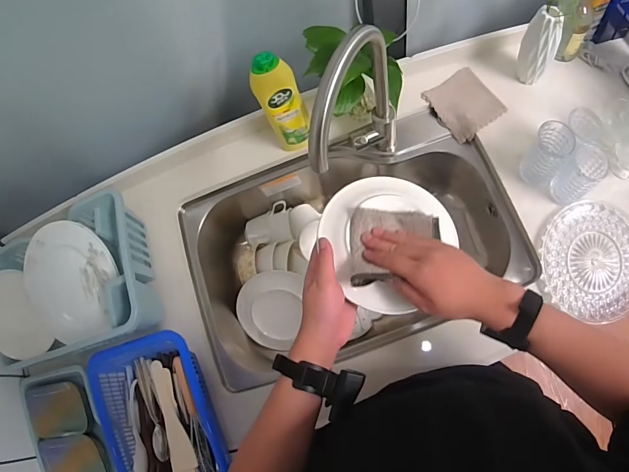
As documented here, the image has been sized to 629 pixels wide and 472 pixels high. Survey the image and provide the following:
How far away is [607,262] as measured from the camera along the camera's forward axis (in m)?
0.611

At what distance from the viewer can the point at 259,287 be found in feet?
2.750

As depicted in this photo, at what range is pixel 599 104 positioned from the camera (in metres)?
0.670

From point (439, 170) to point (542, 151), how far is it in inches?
9.80

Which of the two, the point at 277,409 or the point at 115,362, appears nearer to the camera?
the point at 277,409

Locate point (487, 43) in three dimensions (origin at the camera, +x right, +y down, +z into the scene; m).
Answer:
(0.363, -0.409, 0.741)

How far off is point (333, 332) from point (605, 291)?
0.508 meters

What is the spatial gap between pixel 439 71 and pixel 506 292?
0.535m

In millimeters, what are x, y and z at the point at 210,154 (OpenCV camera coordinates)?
(-214, -162, 800)

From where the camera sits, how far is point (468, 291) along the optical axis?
0.417 m

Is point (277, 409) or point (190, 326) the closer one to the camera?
point (277, 409)

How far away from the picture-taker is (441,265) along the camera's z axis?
0.437 m

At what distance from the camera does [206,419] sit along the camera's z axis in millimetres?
607

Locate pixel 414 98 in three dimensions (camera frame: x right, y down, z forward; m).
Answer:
(0.197, -0.274, 0.763)

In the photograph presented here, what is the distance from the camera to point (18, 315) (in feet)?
2.302

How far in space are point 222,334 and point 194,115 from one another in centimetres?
52.1

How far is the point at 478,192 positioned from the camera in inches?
29.54

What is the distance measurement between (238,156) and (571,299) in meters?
0.692

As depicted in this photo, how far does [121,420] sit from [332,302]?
50.8 cm

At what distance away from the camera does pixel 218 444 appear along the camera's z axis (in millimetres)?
613
